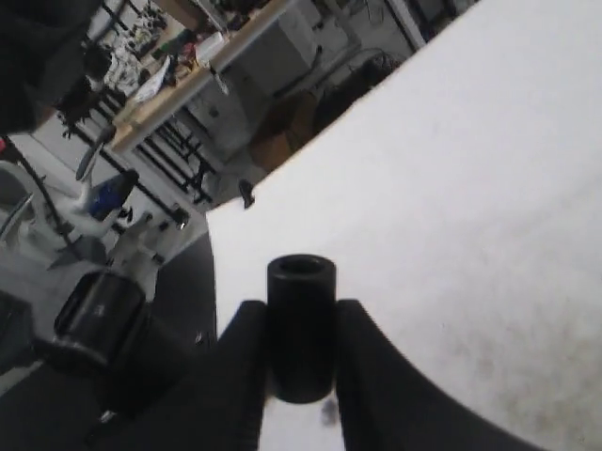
| nearer the camera, the black sleeve at (303, 324) or the point at (372, 393) | the point at (372, 393) |
| depth of the point at (563, 85) | 484 millimeters |
| point-to-point distance the point at (372, 393)–the black sleeve at (303, 324) | 33 millimeters |
| estimated 3D distance, the point at (578, 25) to the point at (499, 345) | 399 millimeters |
